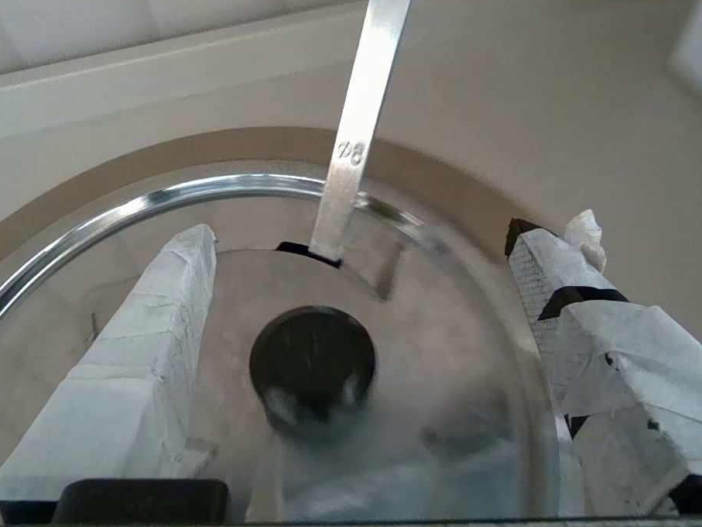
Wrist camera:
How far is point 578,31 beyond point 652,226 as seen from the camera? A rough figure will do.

9 cm

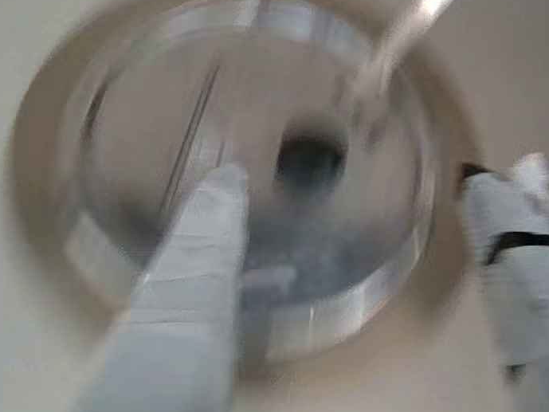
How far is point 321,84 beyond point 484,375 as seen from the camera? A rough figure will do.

7 cm

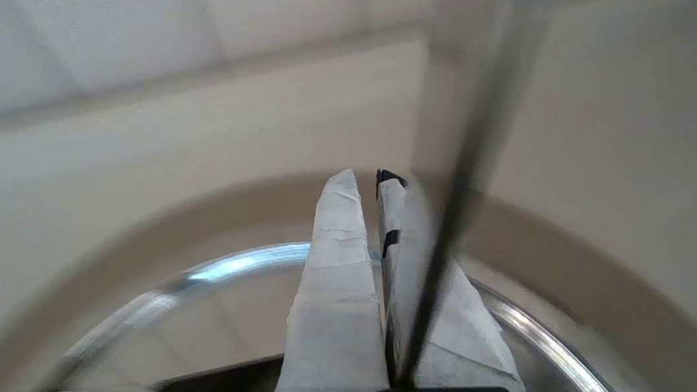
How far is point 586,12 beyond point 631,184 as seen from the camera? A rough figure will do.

6 cm

